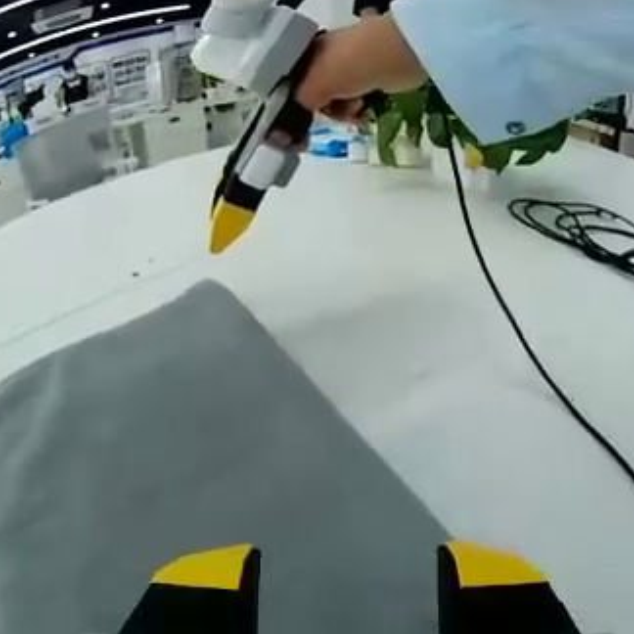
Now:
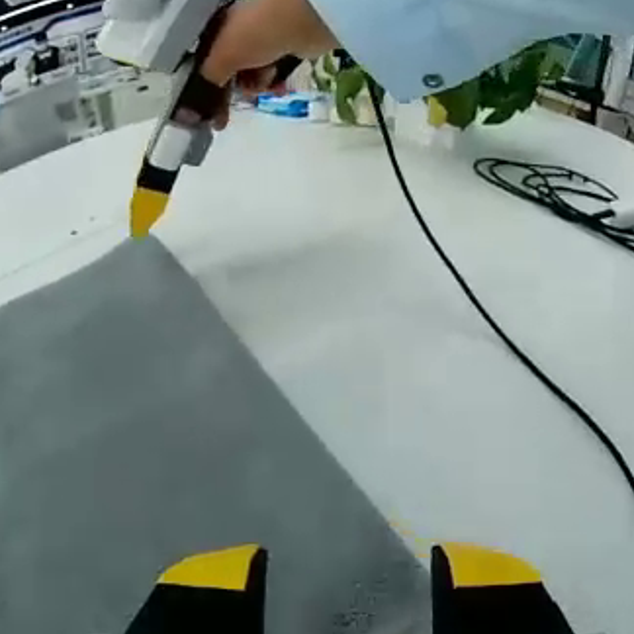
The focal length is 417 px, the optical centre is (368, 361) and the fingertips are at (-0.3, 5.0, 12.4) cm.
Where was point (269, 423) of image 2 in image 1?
[348, 463]
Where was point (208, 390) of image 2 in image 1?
[291, 433]
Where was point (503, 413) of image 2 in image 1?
[545, 450]
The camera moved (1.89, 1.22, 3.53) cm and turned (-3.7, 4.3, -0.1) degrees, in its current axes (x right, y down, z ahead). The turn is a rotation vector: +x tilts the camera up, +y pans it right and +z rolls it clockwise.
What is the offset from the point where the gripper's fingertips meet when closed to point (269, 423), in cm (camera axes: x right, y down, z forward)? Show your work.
Same point in image 1: (348, 463)
Lens distortion: small
Corrected for the turn = (348, 463) rotated by (3.7, -4.3, 0.1) degrees = (317, 435)
Parallax in x = 317 - 269 = 48 px
Pixels from centre = 317 - 368 = -51 px
Depth = (focal length * move right - pixels from centre * move ahead) / parallax = (417 * 1.89 - (-51) * 3.53) / 48 = (788.13 - (-180.03)) / 48 = 968.16 / 48 = 20.2 cm
Right of the camera: about -5.0 cm
Down from the camera: about 3.1 cm
From the fingertips = (right, down, depth) - fingertips = (-5.0, 3.1, 20.2) - (-0.3, 5.0, 12.4) = (-4.7, -1.9, 7.8) cm
Between the fingers? no
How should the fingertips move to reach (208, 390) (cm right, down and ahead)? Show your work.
Same point in image 1: (291, 433)
Lens distortion: too large to triangulate
Estimated depth: about 22.0 cm
Right of the camera: about -8.9 cm
Down from the camera: about 1.6 cm
From the fingertips = (right, down, depth) - fingertips = (-8.9, 1.6, 22.0) - (-0.3, 5.0, 12.4) = (-8.6, -3.4, 9.6) cm
Between the fingers? no
